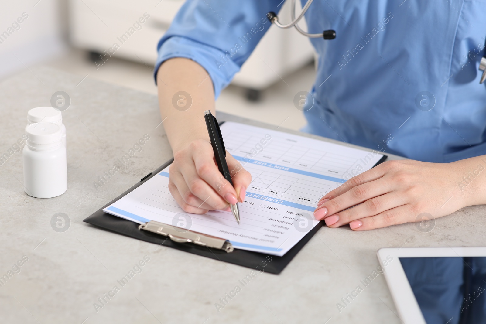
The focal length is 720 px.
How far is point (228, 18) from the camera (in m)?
1.066
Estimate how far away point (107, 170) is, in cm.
89.1
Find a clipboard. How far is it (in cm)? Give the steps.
Position in the image: (197, 247)
Edge pixels: (83, 220), (297, 252)
Size in the image = sqrt((297 - 83)^2 + (252 - 220)^2) = 216 px
True size ≈ 22.9 cm
Depth = focal length * true size / size in the image = 720 * 22.9 / 216 = 76.3 cm
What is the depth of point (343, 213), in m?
0.808
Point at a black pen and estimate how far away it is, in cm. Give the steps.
Position in the image: (220, 154)
Edge pixels: (208, 110), (239, 224)
Size in the image = sqrt((239 - 208)^2 + (224 - 110)^2) = 118 px
True size ≈ 13.4 cm
Depth = focal length * true size / size in the image = 720 * 13.4 / 118 = 81.8 cm
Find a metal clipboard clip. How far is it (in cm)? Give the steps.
Position in the image: (187, 236)
Edge pixels: (140, 224), (233, 248)
Size in the image = sqrt((233 - 140)^2 + (248 - 224)^2) = 96 px
True size ≈ 10.1 cm
Depth = focal length * true size / size in the image = 720 * 10.1 / 96 = 75.8 cm
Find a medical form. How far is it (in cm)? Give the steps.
Position in the image: (266, 192)
Edge pixels: (105, 211), (381, 157)
Size in the image = sqrt((381 - 105)^2 + (211 - 157)^2) = 281 px
True size ≈ 33.3 cm
Depth = focal length * true size / size in the image = 720 * 33.3 / 281 = 85.3 cm
